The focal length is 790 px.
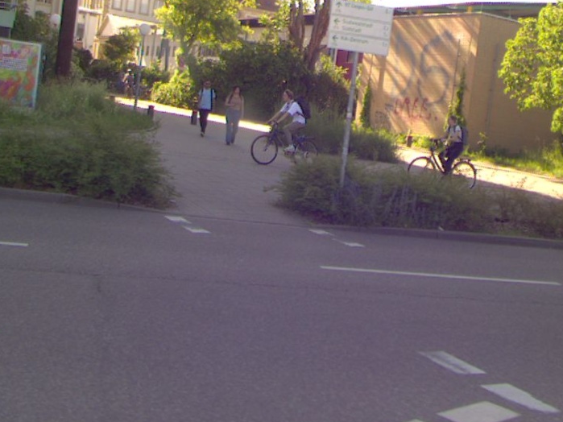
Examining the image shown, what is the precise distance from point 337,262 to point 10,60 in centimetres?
1428

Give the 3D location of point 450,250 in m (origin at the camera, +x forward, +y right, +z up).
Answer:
(11.38, 2.45, -0.54)

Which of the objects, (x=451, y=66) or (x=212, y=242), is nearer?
(x=212, y=242)

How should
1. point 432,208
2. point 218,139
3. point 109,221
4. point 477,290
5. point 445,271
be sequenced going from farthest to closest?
1. point 218,139
2. point 432,208
3. point 109,221
4. point 445,271
5. point 477,290

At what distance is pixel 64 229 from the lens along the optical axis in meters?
9.24

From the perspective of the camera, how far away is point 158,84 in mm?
51796

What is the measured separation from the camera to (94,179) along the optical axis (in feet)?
36.0

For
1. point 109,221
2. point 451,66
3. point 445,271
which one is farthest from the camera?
point 451,66

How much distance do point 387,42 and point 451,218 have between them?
2.91 meters

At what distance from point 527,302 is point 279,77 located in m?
36.8

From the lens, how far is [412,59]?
35.3 metres

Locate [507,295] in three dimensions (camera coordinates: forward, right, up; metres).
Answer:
(8.33, 2.39, -0.85)

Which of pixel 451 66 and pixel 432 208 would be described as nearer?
pixel 432 208

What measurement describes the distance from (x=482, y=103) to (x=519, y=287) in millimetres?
24414

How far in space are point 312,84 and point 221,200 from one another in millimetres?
33134

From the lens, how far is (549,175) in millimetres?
26897

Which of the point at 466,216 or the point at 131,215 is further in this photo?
the point at 466,216

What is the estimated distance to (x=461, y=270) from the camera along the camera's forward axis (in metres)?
9.71

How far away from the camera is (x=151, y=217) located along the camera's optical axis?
10975mm

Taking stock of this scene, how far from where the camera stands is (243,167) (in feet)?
57.0

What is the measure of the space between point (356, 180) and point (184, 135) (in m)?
12.2

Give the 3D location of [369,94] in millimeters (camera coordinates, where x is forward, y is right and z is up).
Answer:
(38132, 4310, 5457)

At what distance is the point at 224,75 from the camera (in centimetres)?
4597
